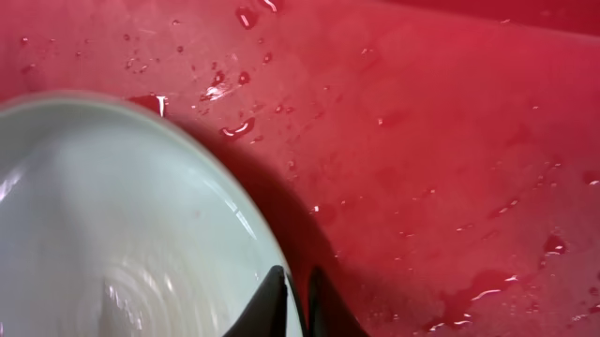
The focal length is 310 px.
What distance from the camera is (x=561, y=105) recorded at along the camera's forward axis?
90 millimetres

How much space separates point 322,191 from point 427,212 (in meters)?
0.04

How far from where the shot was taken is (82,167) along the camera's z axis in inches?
4.80

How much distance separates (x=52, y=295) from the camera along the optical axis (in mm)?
136

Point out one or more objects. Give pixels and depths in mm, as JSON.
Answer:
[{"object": "wet tray floor", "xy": [450, 140], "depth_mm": 97}]

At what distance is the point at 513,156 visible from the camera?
9.3 centimetres

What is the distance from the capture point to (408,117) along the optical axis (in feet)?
0.33

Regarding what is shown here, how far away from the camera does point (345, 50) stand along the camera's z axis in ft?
0.34

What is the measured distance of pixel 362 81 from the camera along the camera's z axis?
0.10 meters

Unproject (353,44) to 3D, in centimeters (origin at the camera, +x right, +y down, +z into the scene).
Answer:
(1.9, -4.2, 10.2)

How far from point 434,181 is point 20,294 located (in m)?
0.18

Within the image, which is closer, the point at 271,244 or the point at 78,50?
the point at 271,244

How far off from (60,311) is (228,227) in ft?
0.31

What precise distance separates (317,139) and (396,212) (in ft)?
0.12

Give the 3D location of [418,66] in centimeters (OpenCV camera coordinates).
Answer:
(3.9, -3.3, 9.8)

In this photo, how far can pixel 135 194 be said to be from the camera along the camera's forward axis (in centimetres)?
11.7

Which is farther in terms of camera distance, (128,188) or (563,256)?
(128,188)

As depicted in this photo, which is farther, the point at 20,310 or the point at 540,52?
the point at 20,310
